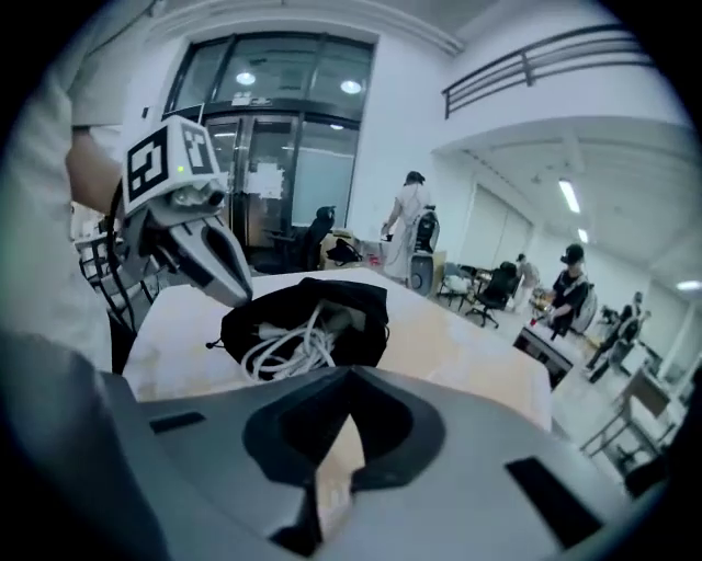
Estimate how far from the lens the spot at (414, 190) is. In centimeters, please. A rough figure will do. Estimated at 148 cm.
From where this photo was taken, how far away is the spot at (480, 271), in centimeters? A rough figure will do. 369 cm.
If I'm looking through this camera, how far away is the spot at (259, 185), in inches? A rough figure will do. 83 in.
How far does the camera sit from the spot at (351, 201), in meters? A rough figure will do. It's 2.39 m away.
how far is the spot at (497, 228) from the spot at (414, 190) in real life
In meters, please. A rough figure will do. Around 3.48 m, point to point.
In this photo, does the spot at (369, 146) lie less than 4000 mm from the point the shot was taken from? yes
